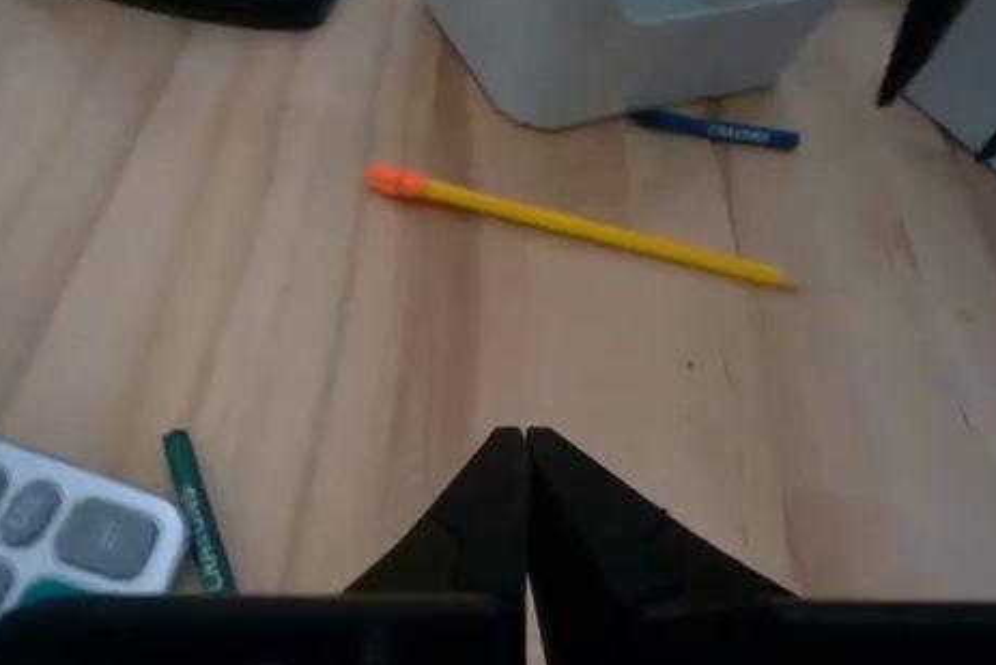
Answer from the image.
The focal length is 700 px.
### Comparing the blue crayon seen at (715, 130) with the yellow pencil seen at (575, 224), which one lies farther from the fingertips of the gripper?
the blue crayon

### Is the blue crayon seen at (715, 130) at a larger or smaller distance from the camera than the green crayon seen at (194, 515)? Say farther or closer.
farther

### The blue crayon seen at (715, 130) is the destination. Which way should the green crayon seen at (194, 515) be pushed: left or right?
right

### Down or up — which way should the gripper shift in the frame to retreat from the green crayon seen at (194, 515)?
up

